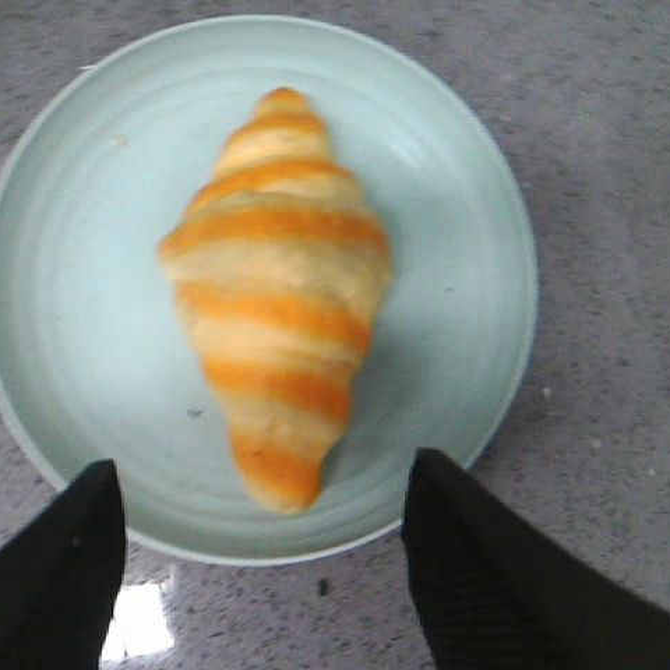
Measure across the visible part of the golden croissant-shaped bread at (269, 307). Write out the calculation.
Physical size ~ 7.9 cm
Edges: (189, 338), (389, 261)
Size in the image = sqrt((389 - 189)**2 + (338 - 261)**2) = 214 px
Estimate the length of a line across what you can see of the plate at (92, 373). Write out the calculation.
Physical size ~ 20.1 cm
Edges: (26, 130), (483, 445)
Size in the image = sqrt((483 - 26)**2 + (445 - 130)**2) = 555 px
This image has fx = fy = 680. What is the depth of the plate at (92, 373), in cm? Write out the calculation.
Depth = focal length * physical size / size in the image = 680 * 20.1 / 555 = 24.6 cm
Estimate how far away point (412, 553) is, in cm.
11.3
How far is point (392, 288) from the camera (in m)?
0.277
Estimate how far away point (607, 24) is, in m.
0.315
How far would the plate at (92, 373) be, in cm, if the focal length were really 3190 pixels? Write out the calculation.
Depth = focal length * physical size / size in the image = 3190 * 20.1 / 555 = 115.5 cm
